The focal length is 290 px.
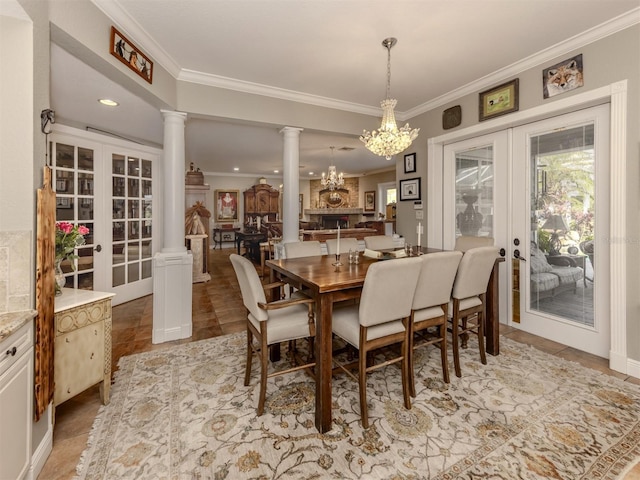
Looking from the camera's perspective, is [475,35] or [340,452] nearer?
[340,452]

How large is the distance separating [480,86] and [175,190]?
3.51 m

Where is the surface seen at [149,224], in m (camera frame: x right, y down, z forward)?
(-2.73, -0.25, 4.67)

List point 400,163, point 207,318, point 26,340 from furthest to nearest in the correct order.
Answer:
1. point 400,163
2. point 207,318
3. point 26,340

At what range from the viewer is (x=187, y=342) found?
2951 mm

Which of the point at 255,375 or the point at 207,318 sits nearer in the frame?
the point at 255,375

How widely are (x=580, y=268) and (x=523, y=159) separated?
47.6 inches

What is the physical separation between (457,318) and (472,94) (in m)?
2.63

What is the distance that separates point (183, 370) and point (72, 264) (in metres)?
2.12

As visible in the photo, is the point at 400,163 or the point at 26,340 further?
the point at 400,163

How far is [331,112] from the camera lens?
149 inches

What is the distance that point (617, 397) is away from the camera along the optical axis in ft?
6.58

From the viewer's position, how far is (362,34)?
2.35m

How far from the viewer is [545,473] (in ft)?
4.72

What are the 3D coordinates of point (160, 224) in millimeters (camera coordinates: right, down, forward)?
(-2629, -255, 4801)

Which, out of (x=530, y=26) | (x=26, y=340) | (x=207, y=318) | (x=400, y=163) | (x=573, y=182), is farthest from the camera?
(x=400, y=163)

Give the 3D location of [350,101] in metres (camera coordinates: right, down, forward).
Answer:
(0.39, -1.79, 3.77)

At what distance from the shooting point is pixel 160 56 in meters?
2.61

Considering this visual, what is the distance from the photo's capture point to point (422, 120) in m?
4.05

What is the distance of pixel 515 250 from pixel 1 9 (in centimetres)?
418

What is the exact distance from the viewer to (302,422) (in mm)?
1790

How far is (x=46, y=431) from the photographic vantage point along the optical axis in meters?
1.55

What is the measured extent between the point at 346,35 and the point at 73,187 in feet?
12.2
